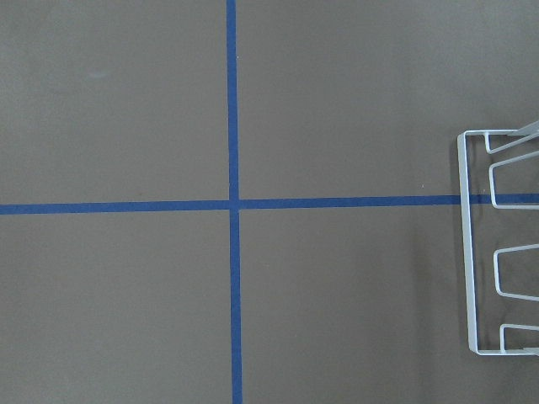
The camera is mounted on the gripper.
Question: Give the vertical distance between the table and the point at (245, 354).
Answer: 0.0 centimeters

